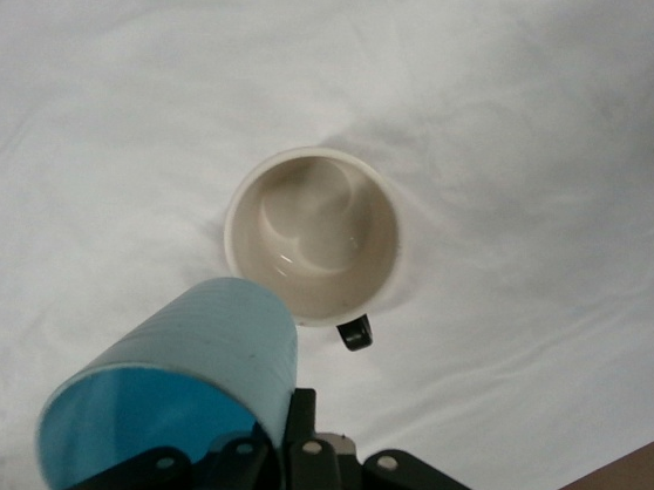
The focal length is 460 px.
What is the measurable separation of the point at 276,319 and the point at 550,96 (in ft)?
0.803

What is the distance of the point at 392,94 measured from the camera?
30.0 cm

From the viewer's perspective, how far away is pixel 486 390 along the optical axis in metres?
0.346

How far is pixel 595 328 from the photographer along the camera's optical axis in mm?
339

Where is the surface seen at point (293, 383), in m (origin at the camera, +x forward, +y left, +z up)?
(0.167, 0.012, -0.052)

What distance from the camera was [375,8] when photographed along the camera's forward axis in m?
0.290

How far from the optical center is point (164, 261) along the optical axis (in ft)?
1.045

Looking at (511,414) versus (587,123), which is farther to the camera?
(511,414)

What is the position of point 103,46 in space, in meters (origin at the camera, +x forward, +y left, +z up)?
(0.286, 0.141, 0.125)

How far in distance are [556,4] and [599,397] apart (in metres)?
0.286

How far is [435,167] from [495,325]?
12.5 cm

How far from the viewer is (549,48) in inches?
11.78

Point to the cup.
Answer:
(191, 376)

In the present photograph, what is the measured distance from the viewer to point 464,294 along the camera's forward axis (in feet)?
1.082

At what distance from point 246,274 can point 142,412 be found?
0.090 metres

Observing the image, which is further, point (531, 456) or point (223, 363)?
point (531, 456)

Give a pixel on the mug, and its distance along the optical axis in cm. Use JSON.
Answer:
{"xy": [314, 236], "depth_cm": 31.5}

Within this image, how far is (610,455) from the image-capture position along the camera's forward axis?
1.197 ft

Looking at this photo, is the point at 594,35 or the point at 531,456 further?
the point at 531,456
